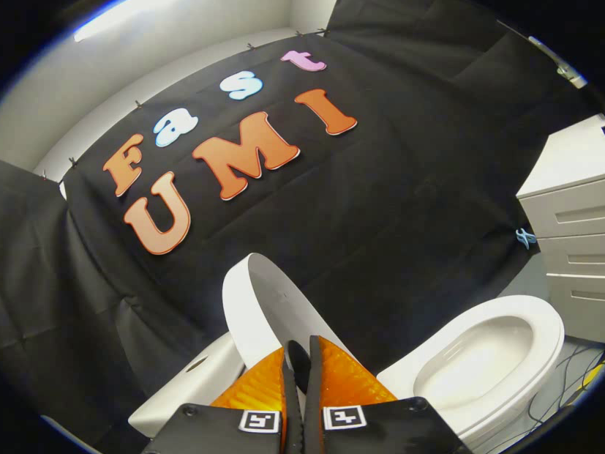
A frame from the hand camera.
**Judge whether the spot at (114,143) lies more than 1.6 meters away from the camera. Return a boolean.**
False

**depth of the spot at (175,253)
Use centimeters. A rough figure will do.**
89 centimeters or so.

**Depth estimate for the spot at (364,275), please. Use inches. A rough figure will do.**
About 34 inches from the camera.

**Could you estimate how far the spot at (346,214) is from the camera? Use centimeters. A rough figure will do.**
The camera is 90 centimeters from the spot at (346,214).

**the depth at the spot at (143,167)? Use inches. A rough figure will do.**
The depth is 37 inches.

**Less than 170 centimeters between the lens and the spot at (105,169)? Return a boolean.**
True

